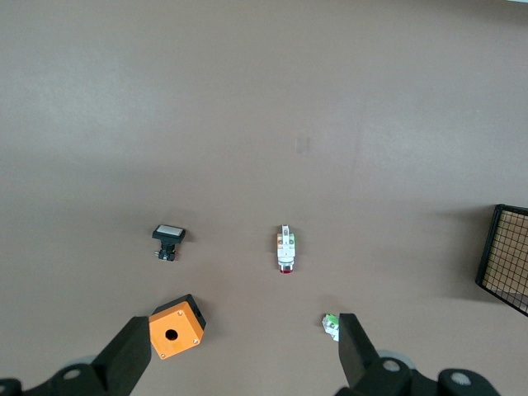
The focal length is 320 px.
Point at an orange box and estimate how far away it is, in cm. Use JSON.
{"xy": [176, 323], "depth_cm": 54.5}
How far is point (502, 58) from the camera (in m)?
0.53
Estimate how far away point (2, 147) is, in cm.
55.6
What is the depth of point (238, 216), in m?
0.58
